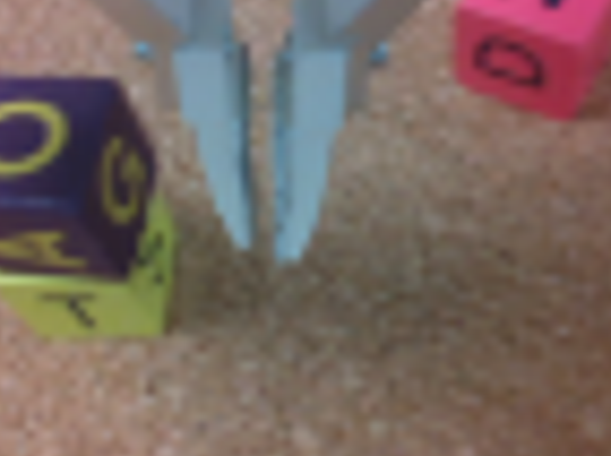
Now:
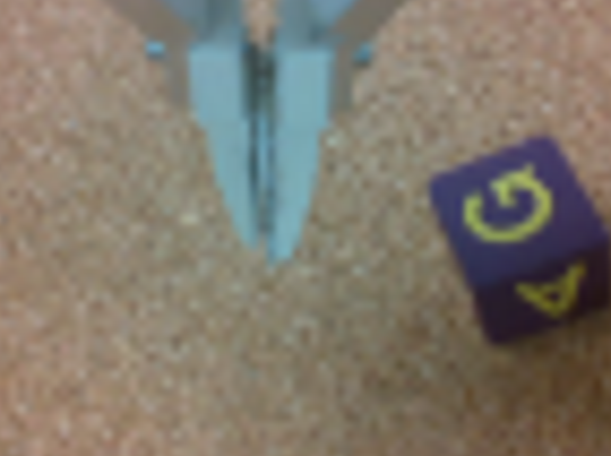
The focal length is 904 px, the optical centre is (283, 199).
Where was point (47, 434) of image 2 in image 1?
out of view
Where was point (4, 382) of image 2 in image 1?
out of view
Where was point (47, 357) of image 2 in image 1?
out of view
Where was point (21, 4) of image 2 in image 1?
out of view
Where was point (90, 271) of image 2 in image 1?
out of view
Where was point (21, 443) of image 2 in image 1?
out of view
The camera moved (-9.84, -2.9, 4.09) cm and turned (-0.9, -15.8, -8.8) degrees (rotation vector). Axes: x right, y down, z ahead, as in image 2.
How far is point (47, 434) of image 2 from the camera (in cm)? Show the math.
Same point in image 1: out of view, so can't triangulate
Depth ≈ 26.9 cm
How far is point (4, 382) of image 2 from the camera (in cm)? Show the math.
Same point in image 1: out of view, so can't triangulate
Depth ≈ 28.3 cm
